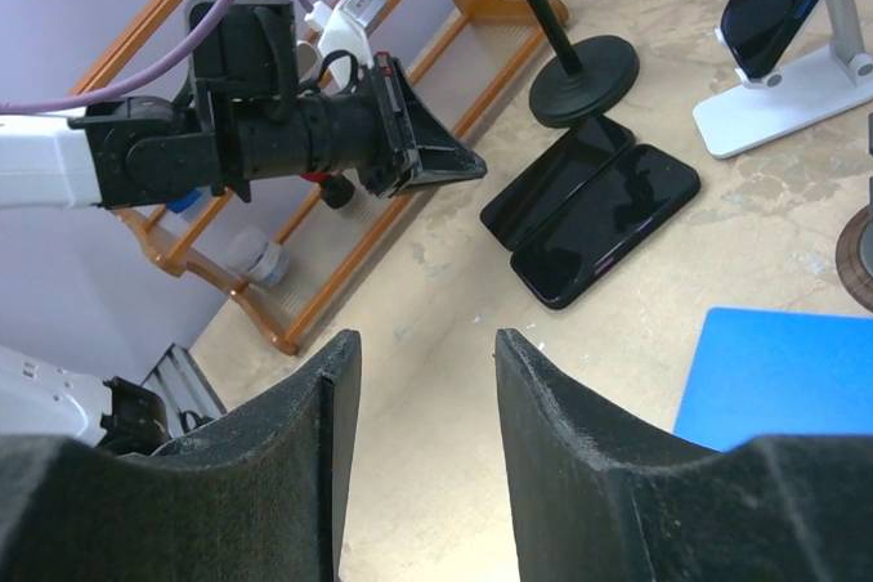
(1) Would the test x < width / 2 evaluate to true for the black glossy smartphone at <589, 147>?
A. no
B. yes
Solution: A.
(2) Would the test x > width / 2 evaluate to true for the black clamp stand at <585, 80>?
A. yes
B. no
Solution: A.
